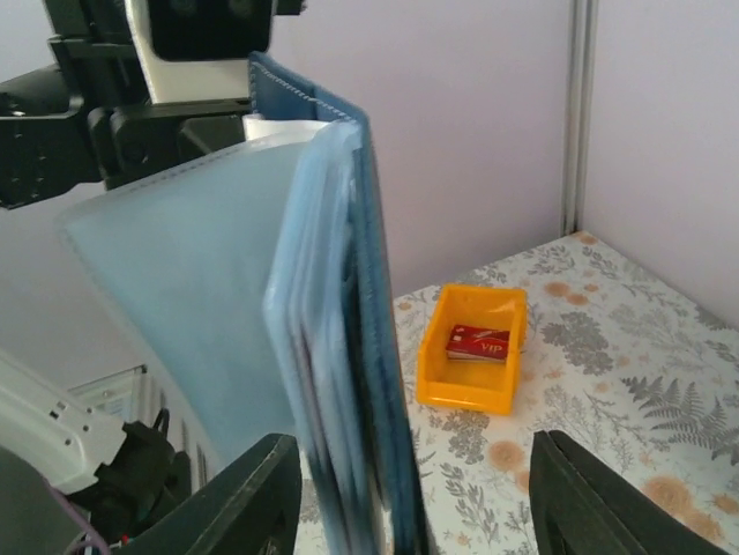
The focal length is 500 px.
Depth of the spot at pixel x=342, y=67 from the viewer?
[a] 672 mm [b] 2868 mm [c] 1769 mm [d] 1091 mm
[a] 672 mm
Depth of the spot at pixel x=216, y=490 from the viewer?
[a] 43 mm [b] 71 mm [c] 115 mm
[b] 71 mm
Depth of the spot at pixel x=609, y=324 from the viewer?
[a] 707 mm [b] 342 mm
[a] 707 mm
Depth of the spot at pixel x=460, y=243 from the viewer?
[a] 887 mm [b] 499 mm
[a] 887 mm
